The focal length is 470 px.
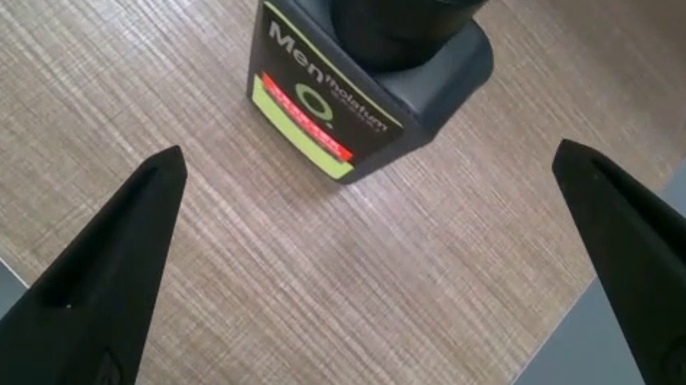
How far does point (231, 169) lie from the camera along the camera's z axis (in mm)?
211

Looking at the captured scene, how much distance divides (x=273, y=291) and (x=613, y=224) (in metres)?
0.147

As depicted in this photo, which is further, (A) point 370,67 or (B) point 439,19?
(A) point 370,67

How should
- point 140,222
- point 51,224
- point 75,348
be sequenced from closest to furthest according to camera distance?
point 75,348 → point 140,222 → point 51,224

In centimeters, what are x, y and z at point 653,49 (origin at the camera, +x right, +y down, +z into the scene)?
(18.1, -8.4, 27.5)

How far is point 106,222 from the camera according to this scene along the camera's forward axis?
0.295 ft

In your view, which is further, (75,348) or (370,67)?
(370,67)

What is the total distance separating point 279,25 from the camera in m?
0.131

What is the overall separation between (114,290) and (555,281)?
22.3 centimetres

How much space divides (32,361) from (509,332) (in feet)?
0.712

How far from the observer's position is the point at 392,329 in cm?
22.2

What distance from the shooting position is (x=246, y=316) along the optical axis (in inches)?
8.16

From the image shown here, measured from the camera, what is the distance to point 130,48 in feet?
0.674

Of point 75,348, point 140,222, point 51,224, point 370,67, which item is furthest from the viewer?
point 51,224

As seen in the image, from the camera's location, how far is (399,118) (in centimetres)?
13.0

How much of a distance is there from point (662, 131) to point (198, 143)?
256mm

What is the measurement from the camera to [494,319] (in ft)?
0.771

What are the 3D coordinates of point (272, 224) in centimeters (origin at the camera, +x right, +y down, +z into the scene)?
(-3.2, 1.4, 21.4)

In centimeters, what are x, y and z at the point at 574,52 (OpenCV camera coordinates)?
(12.8, -7.8, 26.1)

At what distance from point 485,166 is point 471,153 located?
10mm

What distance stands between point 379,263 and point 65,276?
0.159 meters

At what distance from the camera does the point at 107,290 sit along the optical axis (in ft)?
0.260
